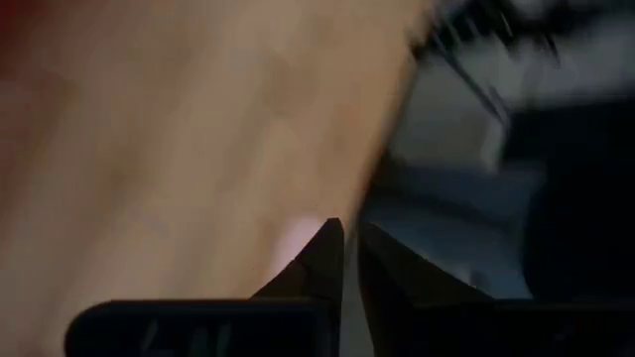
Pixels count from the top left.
Could you estimate how far pixel (394,71) is from the camera, in millimeters? Just the number. 575
What depth does the camera see pixel (478,116) at, in millimeters? Just the number. 2201
What's the spatial distance between pixel (348,186) and pixel (484,127), in millimeters? Just the number. 2085
Depth reading at pixel (348,186), in millimeters? Just the number. 537
How far into the scene is pixel (505,88), counting from the camera, in millimeters? Just the number. 2352
Measure how far pixel (478,116) and pixel (394,71) are from each other. In millimeters, please. Just the number. 1906
Depth check: which is nearer the camera, pixel (94,26) or pixel (484,127)? pixel (94,26)
